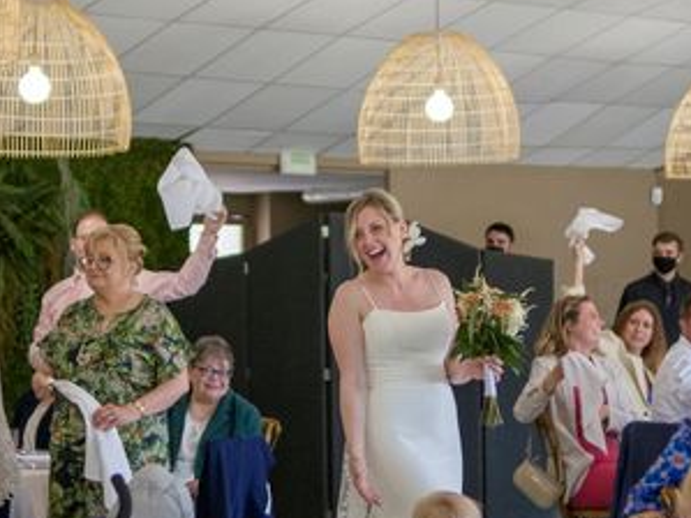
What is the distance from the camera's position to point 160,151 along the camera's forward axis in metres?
14.8

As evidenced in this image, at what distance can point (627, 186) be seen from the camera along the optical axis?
18648mm

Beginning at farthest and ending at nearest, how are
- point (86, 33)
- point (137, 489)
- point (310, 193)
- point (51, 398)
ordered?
1. point (310, 193)
2. point (86, 33)
3. point (51, 398)
4. point (137, 489)

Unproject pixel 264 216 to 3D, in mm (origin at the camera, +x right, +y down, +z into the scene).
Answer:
(-687, -363, 18624)

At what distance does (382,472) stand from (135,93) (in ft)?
24.8

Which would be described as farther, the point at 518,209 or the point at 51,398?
the point at 518,209

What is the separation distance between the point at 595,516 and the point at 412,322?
2.84m

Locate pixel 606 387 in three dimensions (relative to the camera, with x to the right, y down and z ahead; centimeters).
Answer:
(112, 55, 940)

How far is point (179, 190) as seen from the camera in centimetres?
881

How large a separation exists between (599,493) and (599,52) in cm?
664

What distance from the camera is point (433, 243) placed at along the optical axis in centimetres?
1255

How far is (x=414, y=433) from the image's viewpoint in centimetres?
653

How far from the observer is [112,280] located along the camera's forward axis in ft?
22.2

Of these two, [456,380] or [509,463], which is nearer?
[456,380]

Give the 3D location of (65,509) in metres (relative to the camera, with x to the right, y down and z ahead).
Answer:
(-0.85, 0.77, 6.69)

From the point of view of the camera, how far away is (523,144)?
55.0 feet

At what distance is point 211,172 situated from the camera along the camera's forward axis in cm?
1583

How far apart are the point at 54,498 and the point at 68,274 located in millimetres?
6996

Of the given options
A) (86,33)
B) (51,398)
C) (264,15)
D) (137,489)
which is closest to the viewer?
(137,489)

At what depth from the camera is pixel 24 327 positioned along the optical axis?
13.6 meters

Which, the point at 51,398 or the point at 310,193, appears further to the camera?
the point at 310,193

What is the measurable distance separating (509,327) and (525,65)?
7430 millimetres

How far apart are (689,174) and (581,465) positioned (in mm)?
4890
